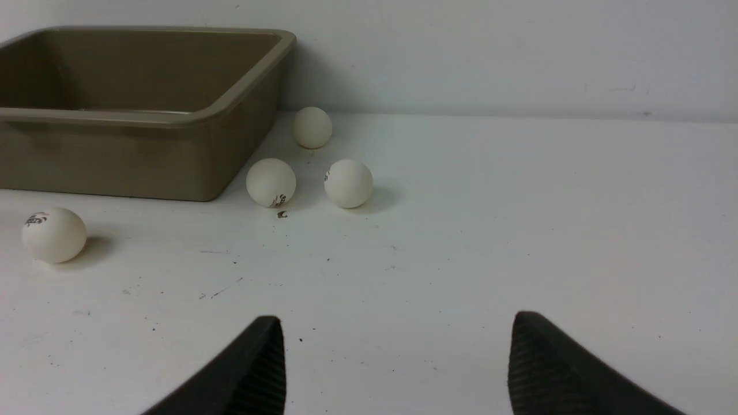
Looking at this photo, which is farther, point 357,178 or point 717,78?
point 717,78

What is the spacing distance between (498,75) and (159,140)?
34.2 cm

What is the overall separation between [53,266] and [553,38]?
0.483m

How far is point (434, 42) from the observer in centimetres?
54.1

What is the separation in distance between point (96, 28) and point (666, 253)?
0.591 m

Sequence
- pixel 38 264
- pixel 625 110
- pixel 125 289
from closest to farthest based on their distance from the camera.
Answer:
pixel 125 289 → pixel 38 264 → pixel 625 110

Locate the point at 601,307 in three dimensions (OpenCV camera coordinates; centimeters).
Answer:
(14.1, 5.8, 33.6)

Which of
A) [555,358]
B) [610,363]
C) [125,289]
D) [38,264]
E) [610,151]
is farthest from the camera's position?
[610,151]

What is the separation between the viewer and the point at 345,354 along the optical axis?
31.0 cm

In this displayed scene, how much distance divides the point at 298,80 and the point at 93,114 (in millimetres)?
247

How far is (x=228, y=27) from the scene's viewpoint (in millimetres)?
562

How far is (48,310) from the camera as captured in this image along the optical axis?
0.346m

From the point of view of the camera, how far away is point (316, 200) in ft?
1.466

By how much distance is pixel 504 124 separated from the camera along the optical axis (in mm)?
556

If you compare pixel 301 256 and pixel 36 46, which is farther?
pixel 36 46

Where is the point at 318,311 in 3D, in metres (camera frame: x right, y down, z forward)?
(-0.040, 0.062, 0.340)

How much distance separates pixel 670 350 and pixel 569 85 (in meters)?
0.323

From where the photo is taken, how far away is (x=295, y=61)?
0.574m

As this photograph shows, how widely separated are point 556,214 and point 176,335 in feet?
0.961

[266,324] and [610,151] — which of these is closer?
[266,324]

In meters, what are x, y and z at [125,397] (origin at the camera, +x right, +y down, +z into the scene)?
(-0.141, 0.100, 0.290)

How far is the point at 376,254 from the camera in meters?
0.386

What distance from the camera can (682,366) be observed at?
0.972 feet
